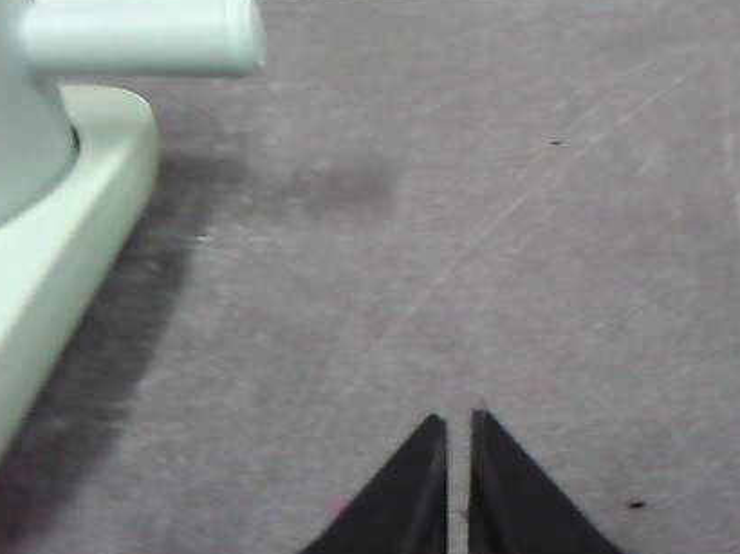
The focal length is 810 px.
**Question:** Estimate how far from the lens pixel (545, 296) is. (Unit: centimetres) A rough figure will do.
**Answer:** approximately 33 cm

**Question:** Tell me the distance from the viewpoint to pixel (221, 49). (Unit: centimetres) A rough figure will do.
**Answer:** approximately 29 cm

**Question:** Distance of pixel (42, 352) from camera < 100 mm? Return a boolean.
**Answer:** false

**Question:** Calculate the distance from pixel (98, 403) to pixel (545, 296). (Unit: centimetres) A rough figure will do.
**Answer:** approximately 17 cm

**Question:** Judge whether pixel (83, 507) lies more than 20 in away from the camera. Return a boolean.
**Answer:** false

